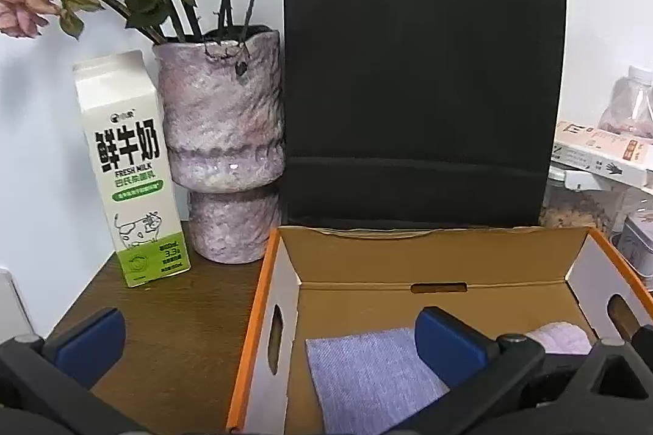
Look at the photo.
What width must the gripper clear to close on the milk carton? Use m. Leave out the unit.
Answer:
0.072
If you stretched a string from the rolled light-purple towel located at [560, 338] straight to the open cardboard box located at [438, 262], how long would it be? Use m. Leave out the unit.
Answer:
0.157
Which one is more in the foreground, the milk carton or the rolled light-purple towel?
Answer:
rolled light-purple towel
What is the distance between the camera and the flat folded purple cloth? Use m. Leave out the unit.
Answer:
0.333
